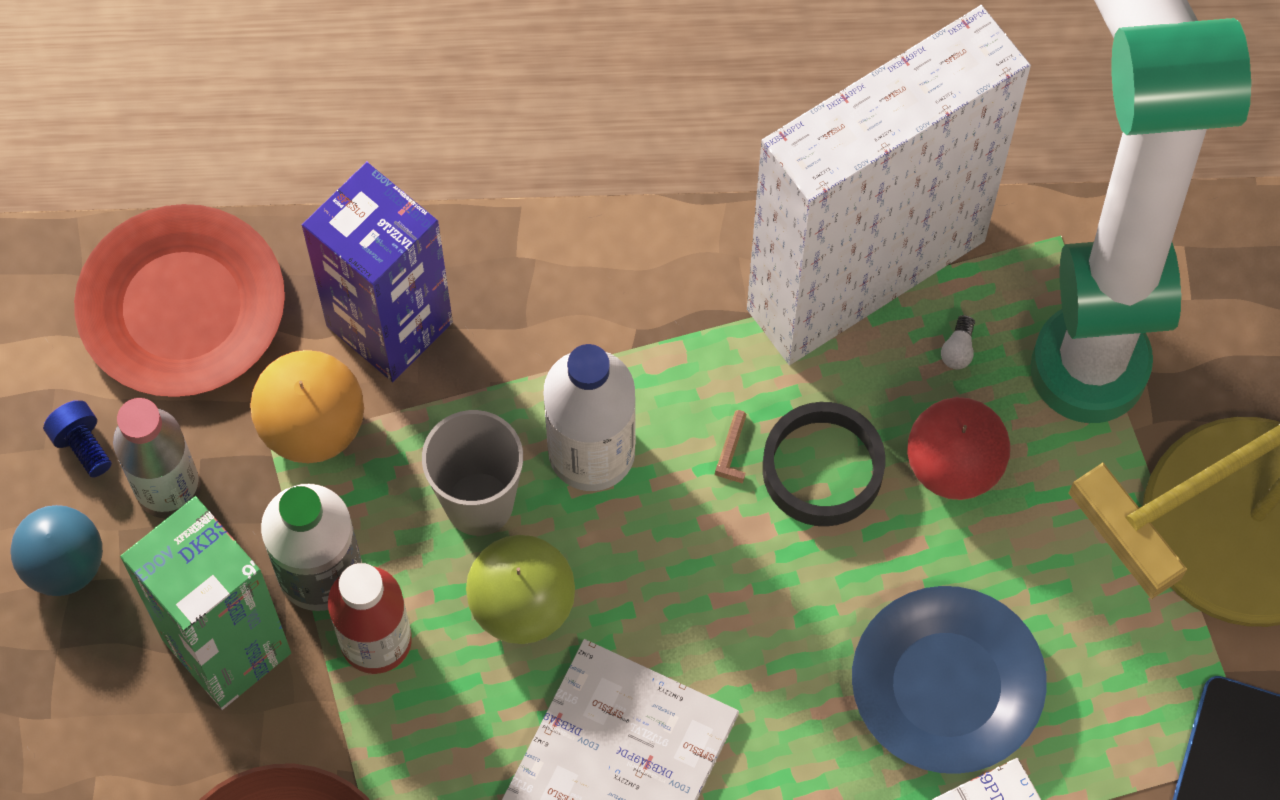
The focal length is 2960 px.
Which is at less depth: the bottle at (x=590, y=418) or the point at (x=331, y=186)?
bottle at (x=590, y=418)
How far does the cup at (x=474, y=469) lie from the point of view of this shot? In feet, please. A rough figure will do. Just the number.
7
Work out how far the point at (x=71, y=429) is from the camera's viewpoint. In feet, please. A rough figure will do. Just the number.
7
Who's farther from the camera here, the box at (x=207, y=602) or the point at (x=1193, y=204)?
point at (x=1193, y=204)
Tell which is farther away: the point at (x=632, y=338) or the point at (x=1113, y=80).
point at (x=632, y=338)
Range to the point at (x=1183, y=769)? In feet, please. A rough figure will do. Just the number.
7
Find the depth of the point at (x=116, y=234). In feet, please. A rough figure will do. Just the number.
8
